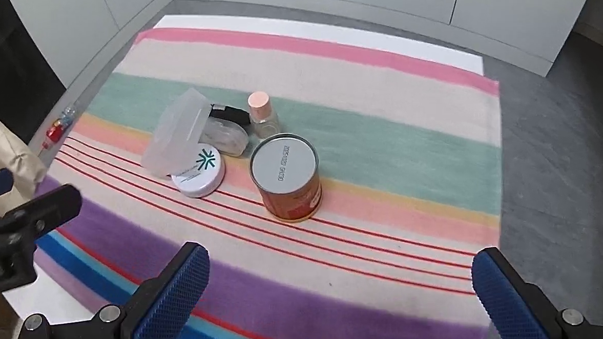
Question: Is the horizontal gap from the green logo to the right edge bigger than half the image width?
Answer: yes

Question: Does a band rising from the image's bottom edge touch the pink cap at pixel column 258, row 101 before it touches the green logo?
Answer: no

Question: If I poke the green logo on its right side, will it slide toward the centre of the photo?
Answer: no

